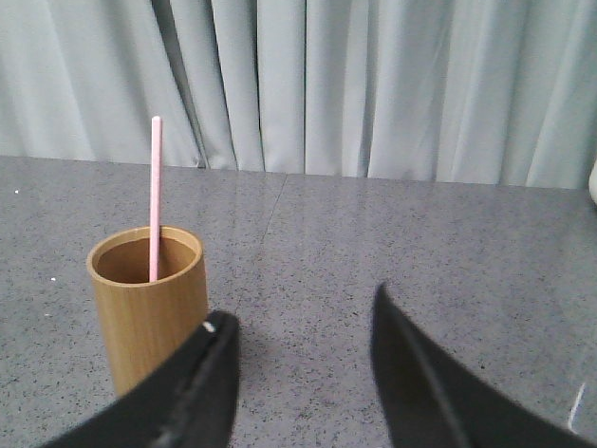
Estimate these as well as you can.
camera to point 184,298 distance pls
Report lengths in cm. 33.3 centimeters
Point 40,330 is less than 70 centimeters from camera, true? yes
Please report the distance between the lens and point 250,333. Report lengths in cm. 46.0 centimeters
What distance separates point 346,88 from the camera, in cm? 74.9 centimeters
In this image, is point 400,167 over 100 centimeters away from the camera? no
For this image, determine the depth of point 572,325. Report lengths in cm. 48.0 centimeters
